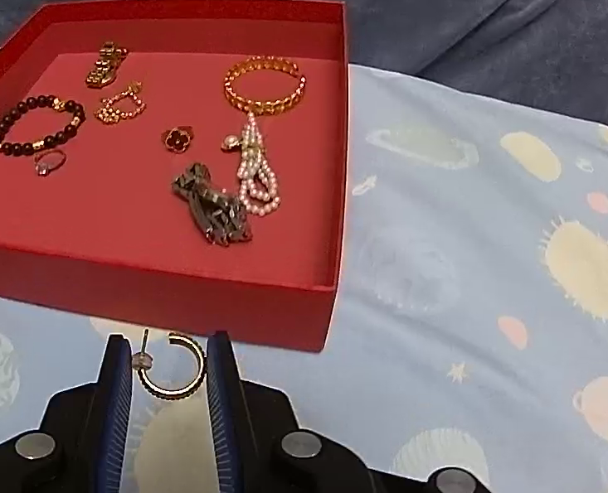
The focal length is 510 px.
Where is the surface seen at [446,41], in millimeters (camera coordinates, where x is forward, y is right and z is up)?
(704, 228, 295)

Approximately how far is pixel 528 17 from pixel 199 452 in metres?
0.746

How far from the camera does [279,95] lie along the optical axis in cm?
33.6

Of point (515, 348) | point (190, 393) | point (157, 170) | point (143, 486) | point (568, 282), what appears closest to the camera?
point (143, 486)

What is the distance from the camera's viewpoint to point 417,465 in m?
0.195

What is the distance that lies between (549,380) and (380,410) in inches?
3.45

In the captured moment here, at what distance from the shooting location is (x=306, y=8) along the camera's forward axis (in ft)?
1.102

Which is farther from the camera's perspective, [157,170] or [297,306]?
[157,170]

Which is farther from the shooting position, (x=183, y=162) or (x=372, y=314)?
(x=183, y=162)

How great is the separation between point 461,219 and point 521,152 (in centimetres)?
8.7

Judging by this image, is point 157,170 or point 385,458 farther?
point 157,170

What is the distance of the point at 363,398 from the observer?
212 mm

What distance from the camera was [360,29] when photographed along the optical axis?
71.4cm

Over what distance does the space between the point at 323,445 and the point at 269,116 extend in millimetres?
267

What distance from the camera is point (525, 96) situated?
2.378 feet

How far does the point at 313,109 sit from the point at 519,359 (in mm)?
199

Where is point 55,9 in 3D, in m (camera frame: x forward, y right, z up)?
(0.337, -0.188, 0.190)

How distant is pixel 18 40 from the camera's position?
12.19 inches

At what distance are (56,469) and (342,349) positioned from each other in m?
0.165

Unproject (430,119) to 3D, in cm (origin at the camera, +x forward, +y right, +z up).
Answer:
(32.7, 8.7, 8.1)

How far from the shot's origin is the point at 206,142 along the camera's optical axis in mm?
306

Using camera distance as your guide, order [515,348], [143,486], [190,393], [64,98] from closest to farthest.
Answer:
[143,486], [190,393], [515,348], [64,98]

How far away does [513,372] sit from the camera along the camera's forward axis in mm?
222
